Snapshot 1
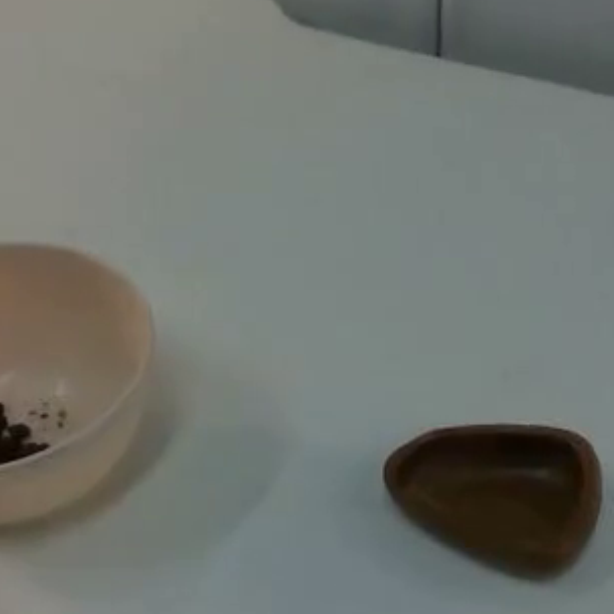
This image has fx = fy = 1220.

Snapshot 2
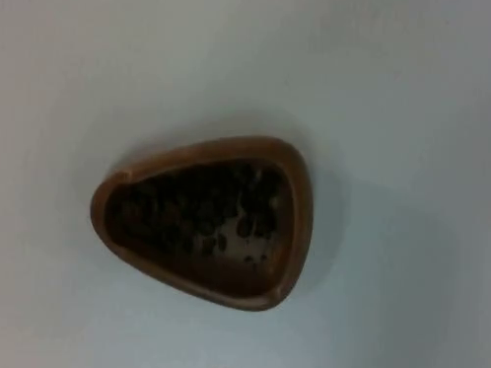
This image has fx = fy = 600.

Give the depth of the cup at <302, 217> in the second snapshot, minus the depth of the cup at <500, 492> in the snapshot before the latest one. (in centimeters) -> -28.5 centimetres.
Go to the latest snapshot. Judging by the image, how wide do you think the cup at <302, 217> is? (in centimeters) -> 9.4 centimetres.
